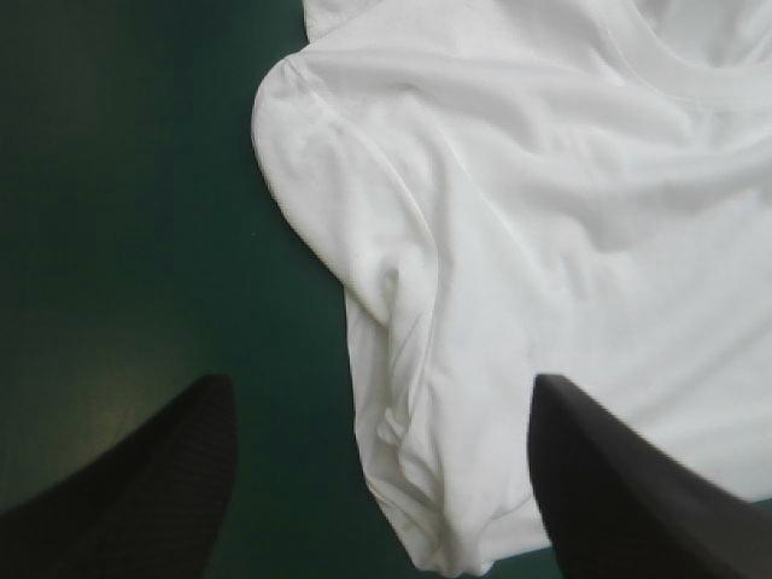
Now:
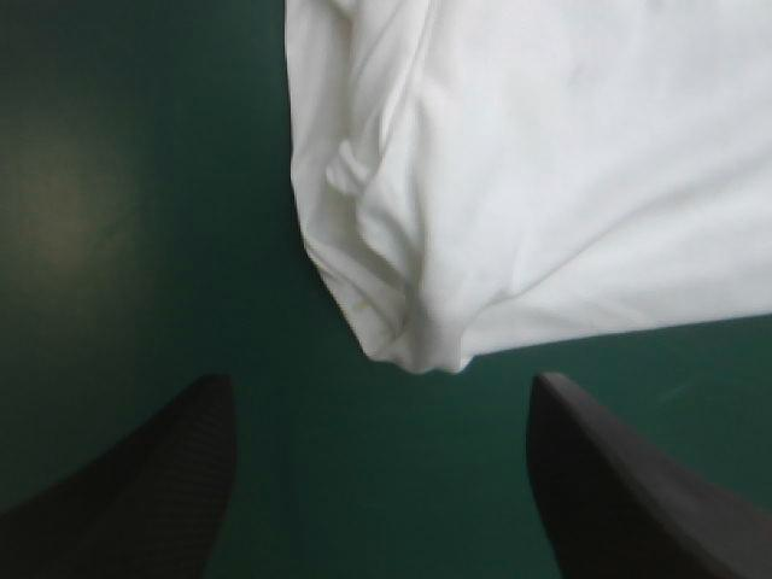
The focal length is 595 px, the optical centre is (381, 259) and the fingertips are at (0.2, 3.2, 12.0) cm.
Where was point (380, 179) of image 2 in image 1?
[410, 434]
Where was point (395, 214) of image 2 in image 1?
[422, 458]
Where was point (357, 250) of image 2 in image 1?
[402, 483]
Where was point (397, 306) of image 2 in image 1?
[434, 526]
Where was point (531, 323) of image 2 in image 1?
[530, 532]
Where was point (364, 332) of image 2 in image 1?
[412, 548]
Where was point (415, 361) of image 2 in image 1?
[449, 567]
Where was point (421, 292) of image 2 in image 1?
[445, 512]
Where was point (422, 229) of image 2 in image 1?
[441, 468]
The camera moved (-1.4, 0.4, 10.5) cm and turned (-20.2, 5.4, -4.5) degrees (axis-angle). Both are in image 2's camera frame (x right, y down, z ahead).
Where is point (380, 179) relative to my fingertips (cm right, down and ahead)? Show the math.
In image 1: (410, 434)
Lens distortion: small
Corrected for the turn = (410, 434) rotated by (20.2, -5.4, 4.5) degrees = (348, 219)
Disparity in y = 219 − 179 = 40 px
Pixels from centre = 219 − 259 = -40 px
Depth = (focal length × move down − pixels from centre × move ahead) / disparity = (595 × 0.4 − (-40) × 10.5) / 40 = (238 − (-420)) / 40 = 658 / 40 = 16.4 cm
Right of the camera = (x − centre x) × depth / focal length = (380 − 381) × 16.4 / 595 = 0.0 cm
Down from the camera = (y − centre y) × depth / focal length = (179 − 259) × 16.4 / 595 = -2.2 cm
Offset = (right, down, depth) − fingertips = (0.0, -2.2, 16.4) − (0.2, 3.2, 12.0) = (-0.2, -5.4, 4.4) cm
Is that point where the fingertips would close? no
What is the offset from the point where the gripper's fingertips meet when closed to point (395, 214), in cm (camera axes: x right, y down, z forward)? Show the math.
In image 1: (422, 458)
Lens distortion: small
Corrected for the turn = (422, 458) rotated by (20.2, -5.4, 4.5) degrees = (358, 242)
Disparity in x = 358 − 395 = -37 px
Pixels from centre = 358 − 381 = -23 px
Depth = (focal length × move right − pixels from centre × move ahead) / disparity = (595 × (-1.4) − (-23) × 10.5) / (-37) = (-833 − (-241.5)) / (-37) = -591.5 / (-37) = 16.0 cm
Right of the camera = (x − centre x) × depth / focal length = (395 − 381) × 16.0 / 595 = 0.4 cm
Down from the camera = (y − centre y) × depth / focal length = (214 − 259) × 16.0 / 595 = -1.2 cm
Offset = (right, down, depth) − fingertips = (0.4, -1.2, 16.0) − (0.2, 3.2, 12.0) = (0.2, -4.4, 4.0) cm
Is that point where the fingertips would close? no
